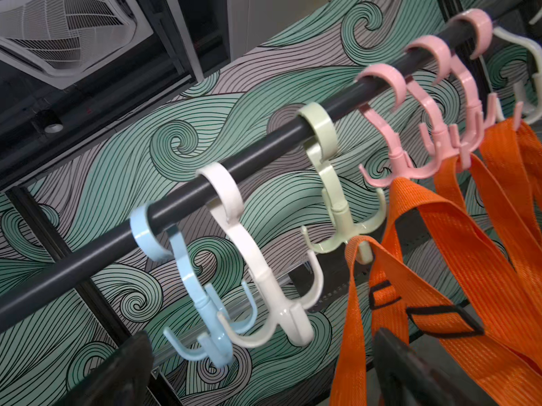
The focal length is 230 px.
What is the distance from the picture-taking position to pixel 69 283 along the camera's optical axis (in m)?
0.14

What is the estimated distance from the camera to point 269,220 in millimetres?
671

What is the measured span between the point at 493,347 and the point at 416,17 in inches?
32.59

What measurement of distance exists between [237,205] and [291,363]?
0.75 meters

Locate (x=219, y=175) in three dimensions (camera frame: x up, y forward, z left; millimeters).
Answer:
(17, 146, 34)

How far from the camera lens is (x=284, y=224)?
2.228ft

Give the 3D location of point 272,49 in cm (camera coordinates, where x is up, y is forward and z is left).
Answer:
(38.6, 62.3, -0.3)

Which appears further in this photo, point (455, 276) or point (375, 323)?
point (375, 323)

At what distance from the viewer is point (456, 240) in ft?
0.68

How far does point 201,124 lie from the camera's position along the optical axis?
0.61 m

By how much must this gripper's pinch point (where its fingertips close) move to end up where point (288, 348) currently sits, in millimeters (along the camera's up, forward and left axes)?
(-382, 622, -59)

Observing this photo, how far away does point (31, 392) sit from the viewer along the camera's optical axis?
0.39 m

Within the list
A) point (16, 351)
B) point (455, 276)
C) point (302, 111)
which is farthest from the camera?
point (16, 351)

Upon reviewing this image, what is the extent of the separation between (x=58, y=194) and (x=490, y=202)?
84.0 cm

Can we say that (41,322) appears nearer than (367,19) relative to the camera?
Yes

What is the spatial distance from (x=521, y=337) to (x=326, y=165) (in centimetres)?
23.1

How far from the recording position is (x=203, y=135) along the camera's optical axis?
2.020 feet

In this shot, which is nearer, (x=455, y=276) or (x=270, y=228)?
(x=455, y=276)

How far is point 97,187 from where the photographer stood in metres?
0.58

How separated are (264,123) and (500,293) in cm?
56.1

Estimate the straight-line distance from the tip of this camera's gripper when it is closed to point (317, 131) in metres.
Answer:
0.13

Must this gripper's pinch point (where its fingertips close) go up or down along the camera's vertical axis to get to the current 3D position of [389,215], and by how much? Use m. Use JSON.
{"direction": "up", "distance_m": 0.042}

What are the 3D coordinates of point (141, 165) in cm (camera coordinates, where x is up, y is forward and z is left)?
(9.2, 59.8, 34.8)

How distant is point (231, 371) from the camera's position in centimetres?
69.5

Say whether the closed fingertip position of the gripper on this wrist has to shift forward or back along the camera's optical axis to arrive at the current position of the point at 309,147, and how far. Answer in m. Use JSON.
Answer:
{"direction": "forward", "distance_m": 0.087}

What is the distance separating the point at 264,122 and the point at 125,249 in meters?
0.55

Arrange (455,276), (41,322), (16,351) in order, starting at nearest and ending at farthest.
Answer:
1. (455,276)
2. (16,351)
3. (41,322)
